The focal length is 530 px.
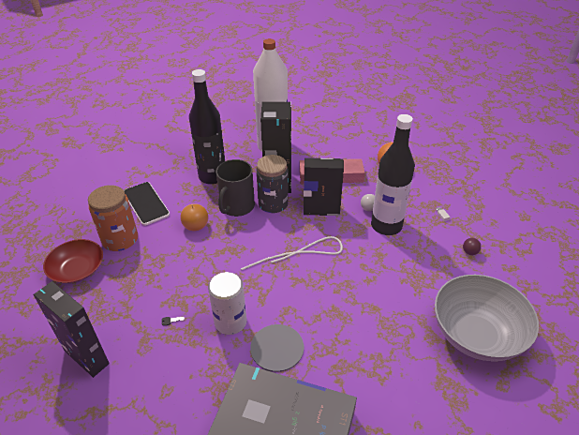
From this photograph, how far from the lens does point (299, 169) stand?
4.705ft

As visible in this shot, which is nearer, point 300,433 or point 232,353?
point 300,433

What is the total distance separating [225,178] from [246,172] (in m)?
0.057

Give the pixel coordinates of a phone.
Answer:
(146, 203)

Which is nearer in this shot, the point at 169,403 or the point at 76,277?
the point at 169,403

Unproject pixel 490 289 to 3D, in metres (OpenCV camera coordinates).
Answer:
(0.411, 0.147, 1.080)

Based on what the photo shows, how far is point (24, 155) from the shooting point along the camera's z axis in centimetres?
148.6

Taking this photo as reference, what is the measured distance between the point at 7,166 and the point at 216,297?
846mm

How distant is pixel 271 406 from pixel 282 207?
1.765 ft

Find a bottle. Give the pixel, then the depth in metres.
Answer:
[205, 131], 1.276 metres

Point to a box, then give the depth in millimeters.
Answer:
(277,131), 1231 millimeters

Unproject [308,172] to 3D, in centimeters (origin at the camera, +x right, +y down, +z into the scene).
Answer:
(4.4, -10.2, 121.1)

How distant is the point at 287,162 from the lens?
1.294 metres

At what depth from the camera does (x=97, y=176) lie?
1416 mm

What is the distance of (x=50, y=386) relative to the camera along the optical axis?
97.6 cm

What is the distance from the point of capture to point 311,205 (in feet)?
4.202

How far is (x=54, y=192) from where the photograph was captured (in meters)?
1.370

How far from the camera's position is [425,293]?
1126 millimetres

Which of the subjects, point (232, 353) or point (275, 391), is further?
point (232, 353)

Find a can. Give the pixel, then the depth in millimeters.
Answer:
[228, 303], 979 millimeters

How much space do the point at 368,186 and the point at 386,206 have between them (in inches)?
7.81
